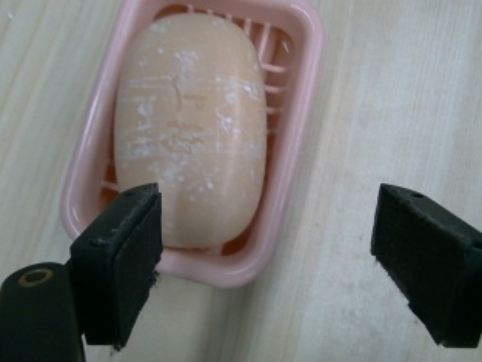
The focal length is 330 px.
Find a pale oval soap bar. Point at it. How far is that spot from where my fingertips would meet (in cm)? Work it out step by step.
Where the fingertips would meet: pixel (269, 204), depth ≈ 11.2 cm
Pale oval soap bar: pixel (190, 119), depth ≈ 11.8 cm
Forward = object depth - fingertip depth = 11.8 - 11.2 = 0.6 cm
Right of the fingertips ≈ -2.7 cm
Down from the fingertips ≈ -3.0 cm
Straight-line distance = sqrt(forward^2 + right^2 + down^2) = sqrt(0.6^2 + (-2.7)^2 + (-3.0)^2) = 4.1 cm
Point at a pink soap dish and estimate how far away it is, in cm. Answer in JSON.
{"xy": [281, 23], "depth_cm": 14.4}
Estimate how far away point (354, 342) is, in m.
0.152
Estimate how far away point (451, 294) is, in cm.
6.8
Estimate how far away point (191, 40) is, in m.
0.122
